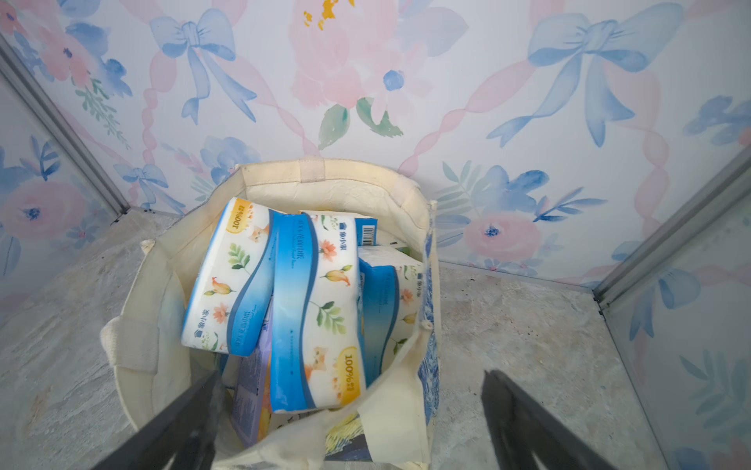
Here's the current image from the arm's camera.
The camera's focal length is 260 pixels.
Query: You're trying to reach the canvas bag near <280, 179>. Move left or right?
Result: Left.
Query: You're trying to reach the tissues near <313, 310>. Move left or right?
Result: Left.
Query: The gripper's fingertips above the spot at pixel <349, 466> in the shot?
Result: Yes.
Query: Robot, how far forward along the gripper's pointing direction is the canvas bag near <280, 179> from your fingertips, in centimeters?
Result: 29.6 cm.
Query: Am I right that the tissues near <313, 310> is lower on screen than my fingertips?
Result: No.
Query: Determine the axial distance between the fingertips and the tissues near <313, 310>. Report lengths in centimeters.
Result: 9.2 cm.
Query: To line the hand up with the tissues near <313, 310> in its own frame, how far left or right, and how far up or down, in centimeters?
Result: 3.6 cm to the left, 4.8 cm down.
